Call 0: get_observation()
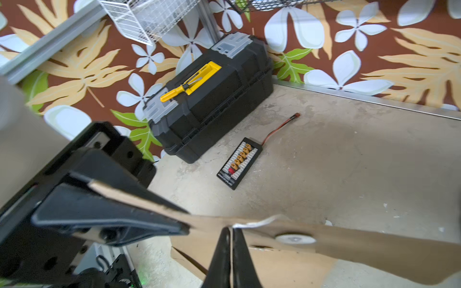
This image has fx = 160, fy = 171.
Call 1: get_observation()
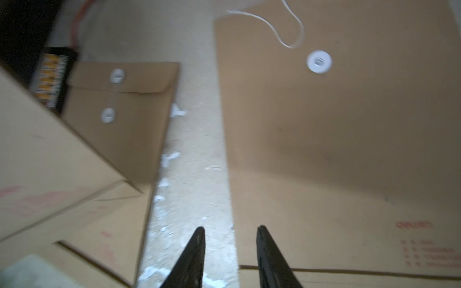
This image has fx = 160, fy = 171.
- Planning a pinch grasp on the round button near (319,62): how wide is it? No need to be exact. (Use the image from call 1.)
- About 1 inch
